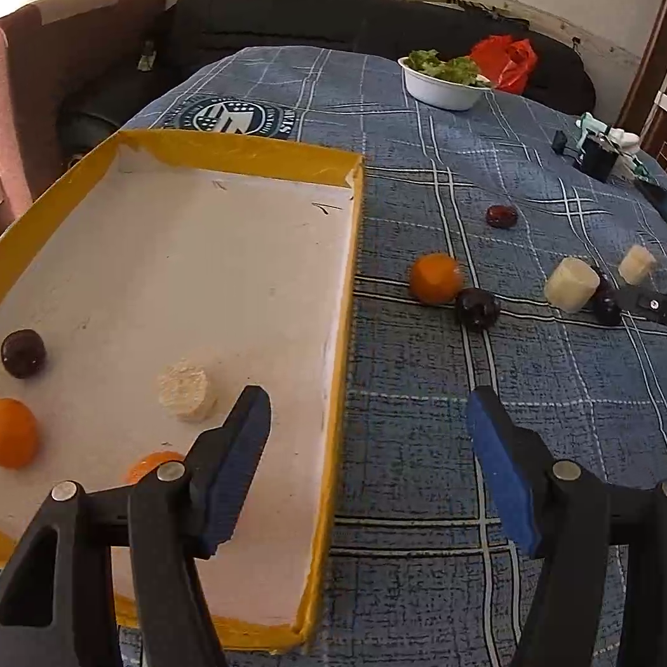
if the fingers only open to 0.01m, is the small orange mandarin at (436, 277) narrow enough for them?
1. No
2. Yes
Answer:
1
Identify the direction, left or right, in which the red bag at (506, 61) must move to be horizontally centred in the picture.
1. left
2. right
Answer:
1
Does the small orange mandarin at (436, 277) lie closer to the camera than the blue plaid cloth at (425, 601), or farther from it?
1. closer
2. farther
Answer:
2
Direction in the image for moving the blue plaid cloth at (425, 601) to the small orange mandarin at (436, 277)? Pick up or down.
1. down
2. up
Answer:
2
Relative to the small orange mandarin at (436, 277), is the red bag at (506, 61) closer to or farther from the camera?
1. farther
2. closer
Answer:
1
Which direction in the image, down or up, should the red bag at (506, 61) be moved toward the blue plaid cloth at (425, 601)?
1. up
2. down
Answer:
2
